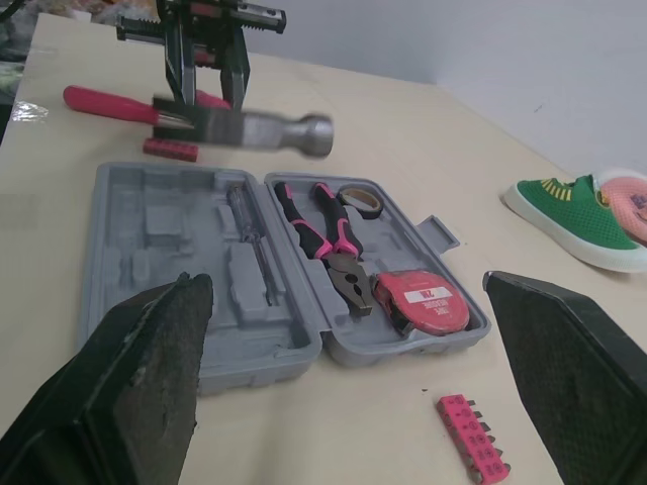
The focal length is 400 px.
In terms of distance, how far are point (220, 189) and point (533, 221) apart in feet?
1.20

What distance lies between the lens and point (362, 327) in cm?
25.1

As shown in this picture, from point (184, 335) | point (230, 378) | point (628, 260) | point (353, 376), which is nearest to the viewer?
point (184, 335)

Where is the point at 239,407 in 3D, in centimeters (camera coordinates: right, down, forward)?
(-4.2, 8.0, 19.5)

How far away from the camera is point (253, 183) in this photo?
332mm

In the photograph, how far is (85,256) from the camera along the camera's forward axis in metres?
0.24

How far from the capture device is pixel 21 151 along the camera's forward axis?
1.011ft

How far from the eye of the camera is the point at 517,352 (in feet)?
0.28

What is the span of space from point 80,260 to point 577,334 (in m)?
0.25

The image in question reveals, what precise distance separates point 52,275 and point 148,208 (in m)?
0.07

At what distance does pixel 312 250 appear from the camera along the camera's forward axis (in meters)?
0.29

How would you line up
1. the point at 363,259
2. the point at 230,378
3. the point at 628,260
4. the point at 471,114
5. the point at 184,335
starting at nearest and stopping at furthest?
1. the point at 184,335
2. the point at 230,378
3. the point at 363,259
4. the point at 628,260
5. the point at 471,114

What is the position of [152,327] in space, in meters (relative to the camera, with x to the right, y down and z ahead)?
(-0.029, 0.014, 0.066)

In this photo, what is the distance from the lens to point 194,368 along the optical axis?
0.08 metres

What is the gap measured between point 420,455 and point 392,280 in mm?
117

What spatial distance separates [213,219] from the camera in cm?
29.2

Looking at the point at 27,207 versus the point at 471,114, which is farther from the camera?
the point at 471,114

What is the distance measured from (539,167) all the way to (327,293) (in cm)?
56.5

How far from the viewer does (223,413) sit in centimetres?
19.1

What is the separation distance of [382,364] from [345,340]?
2.9 cm

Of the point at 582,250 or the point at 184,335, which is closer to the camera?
the point at 184,335

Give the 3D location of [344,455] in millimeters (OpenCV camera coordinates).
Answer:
(9, 102, 191)

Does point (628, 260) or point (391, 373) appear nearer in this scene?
point (391, 373)
